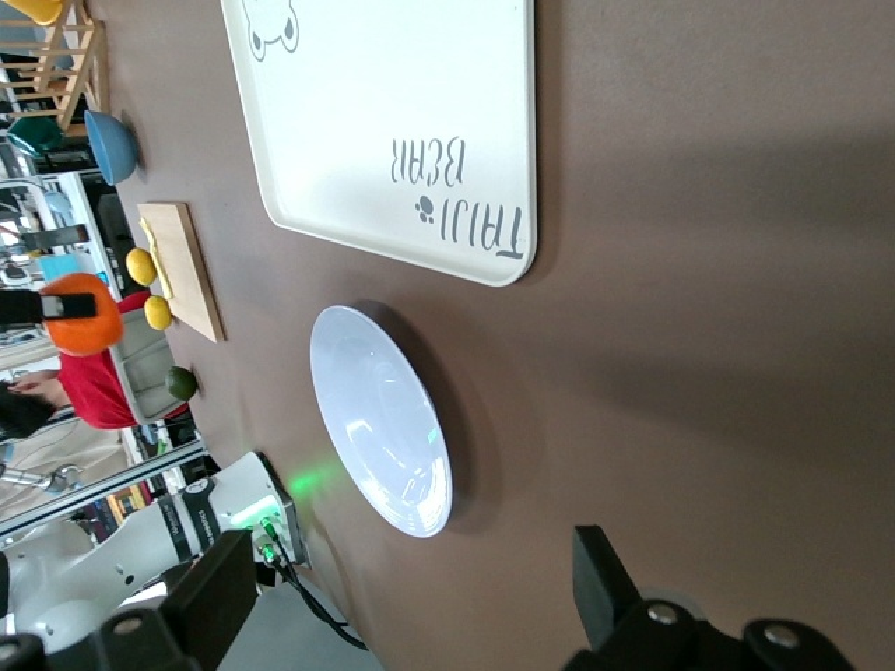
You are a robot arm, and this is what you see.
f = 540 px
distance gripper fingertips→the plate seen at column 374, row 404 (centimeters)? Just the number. 36.4
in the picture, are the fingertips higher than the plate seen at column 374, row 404 no
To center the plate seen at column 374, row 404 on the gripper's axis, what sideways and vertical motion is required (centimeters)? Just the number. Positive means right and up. (-6.0, -4.6)
